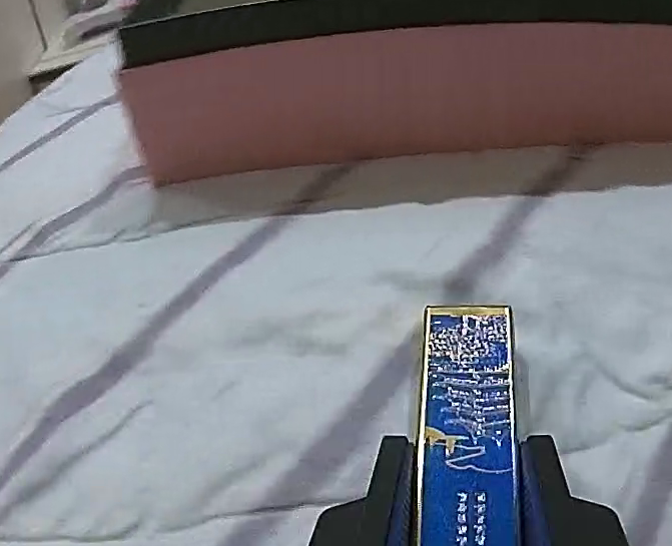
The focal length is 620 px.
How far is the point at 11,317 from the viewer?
17.0cm

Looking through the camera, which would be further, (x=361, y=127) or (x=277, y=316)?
(x=361, y=127)

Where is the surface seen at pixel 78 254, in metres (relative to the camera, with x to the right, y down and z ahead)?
(-0.083, -0.006, 0.185)

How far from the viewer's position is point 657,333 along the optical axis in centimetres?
13.7

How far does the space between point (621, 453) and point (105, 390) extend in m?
0.123

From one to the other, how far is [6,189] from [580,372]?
0.703 ft

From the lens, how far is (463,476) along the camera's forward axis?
0.352 feet

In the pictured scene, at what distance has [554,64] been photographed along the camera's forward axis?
176mm

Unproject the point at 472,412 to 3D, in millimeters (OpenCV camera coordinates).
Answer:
(26, 27, 116)

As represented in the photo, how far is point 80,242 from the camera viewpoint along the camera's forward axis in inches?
7.48

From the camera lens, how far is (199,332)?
0.157 metres

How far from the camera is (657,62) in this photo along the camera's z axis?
0.173 m

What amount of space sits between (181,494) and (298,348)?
0.149ft

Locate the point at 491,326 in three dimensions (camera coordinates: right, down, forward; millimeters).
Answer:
(33, 11, 130)

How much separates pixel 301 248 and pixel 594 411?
0.297 feet

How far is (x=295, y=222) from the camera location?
0.599 ft

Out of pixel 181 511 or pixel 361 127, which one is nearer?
pixel 181 511

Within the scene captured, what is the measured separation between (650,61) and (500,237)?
8.0cm

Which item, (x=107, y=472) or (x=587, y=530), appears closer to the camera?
(x=587, y=530)

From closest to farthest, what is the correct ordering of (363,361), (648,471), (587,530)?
(587,530), (648,471), (363,361)

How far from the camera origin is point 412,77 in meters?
0.182

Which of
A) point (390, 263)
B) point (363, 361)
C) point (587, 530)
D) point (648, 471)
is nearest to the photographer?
point (587, 530)

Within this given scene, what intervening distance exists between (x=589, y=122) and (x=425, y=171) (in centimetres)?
5.9
